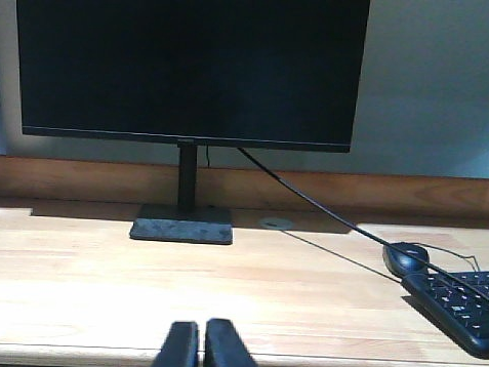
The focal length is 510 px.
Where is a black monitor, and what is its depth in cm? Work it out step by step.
Location: (188, 66)
Endpoints: (21, 122), (353, 122)
Size in pixels = 353 − 21 = 332 px
Real size ≈ 52.5 cm
Distance = focal length × real size ÷ size in pixels = 510 × 52.5 ÷ 332 = 80.6 cm
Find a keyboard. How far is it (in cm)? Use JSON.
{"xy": [480, 308], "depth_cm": 61.2}
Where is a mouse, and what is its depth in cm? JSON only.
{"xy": [403, 258], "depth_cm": 75.6}
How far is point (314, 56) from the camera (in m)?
0.784
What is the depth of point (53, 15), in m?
0.759
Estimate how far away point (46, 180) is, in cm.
97.8
